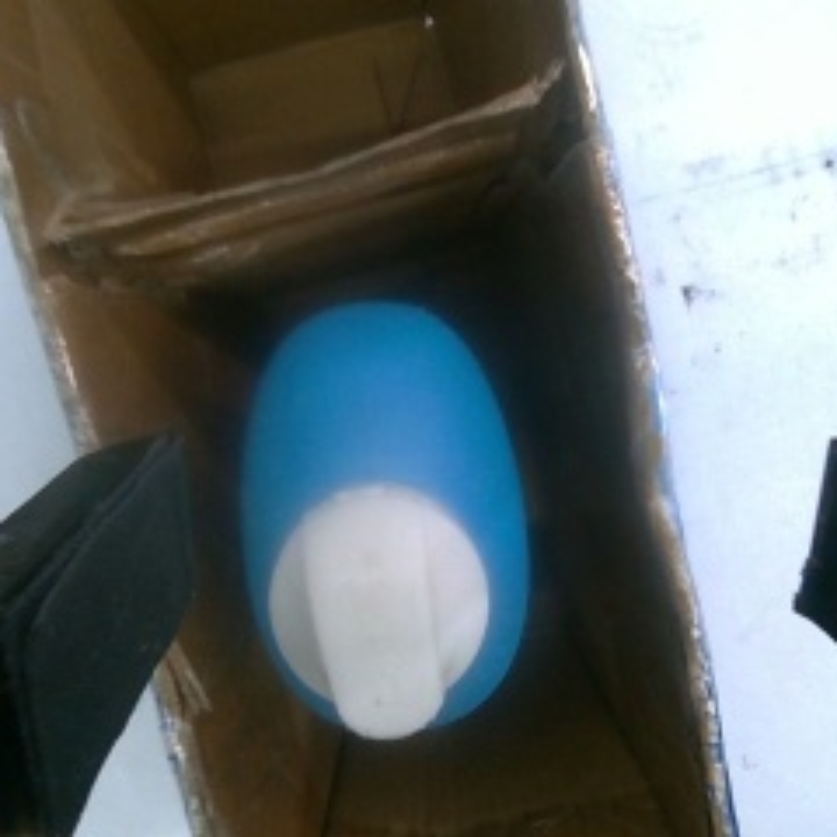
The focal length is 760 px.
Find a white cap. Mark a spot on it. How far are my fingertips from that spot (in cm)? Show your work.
Where the fingertips would meet: pixel (487, 469), depth ≈ 11.4 cm
White cap: pixel (378, 594), depth ≈ 10.6 cm
Forward = object depth - fingertip depth = 10.6 - 11.4 = -0.8 cm
Right of the fingertips ≈ -1.6 cm
Down from the fingertips ≈ 1.7 cm
Distance = √(forward² + right² + down²) = √((-0.8)² + (-1.6)² + 1.7²) = 2.5 cm
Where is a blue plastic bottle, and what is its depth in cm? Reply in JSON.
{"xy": [381, 507], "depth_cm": 11.3}
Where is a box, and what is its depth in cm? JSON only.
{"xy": [270, 158], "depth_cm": 29.0}
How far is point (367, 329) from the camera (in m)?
0.146
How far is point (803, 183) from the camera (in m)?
0.300
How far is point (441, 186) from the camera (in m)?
0.180
